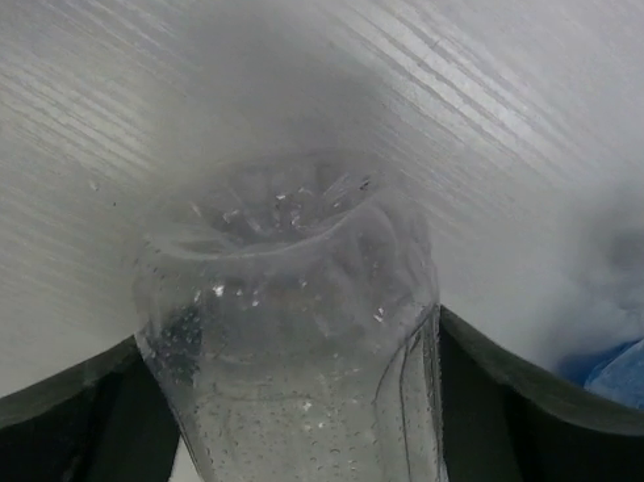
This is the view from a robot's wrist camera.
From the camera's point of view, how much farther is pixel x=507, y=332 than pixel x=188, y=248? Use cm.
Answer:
The depth of pixel x=507, y=332 minus the depth of pixel x=188, y=248 comes out to 3.6 centimeters.
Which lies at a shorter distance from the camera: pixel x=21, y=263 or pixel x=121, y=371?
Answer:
Of the two, pixel x=21, y=263 and pixel x=121, y=371, the one nearest the camera is pixel x=121, y=371.
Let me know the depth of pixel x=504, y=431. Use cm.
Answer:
Pixel x=504, y=431 is at a depth of 7.5 centimeters.
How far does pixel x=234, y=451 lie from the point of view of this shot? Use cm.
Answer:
The distance between the camera and pixel x=234, y=451 comes out to 13.5 centimeters.
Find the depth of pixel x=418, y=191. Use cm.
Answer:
Pixel x=418, y=191 is at a depth of 14.1 centimeters.
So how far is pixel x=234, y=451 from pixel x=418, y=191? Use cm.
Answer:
Measured point to point, pixel x=234, y=451 and pixel x=418, y=191 are 8.4 centimeters apart.
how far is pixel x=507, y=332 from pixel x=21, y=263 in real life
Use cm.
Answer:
distance from pixel x=21, y=263 to pixel x=507, y=332 is roughly 14.5 centimeters
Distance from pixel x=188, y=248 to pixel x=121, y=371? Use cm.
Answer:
In the real scene, pixel x=121, y=371 and pixel x=188, y=248 are separated by 4.0 centimeters, point to point.
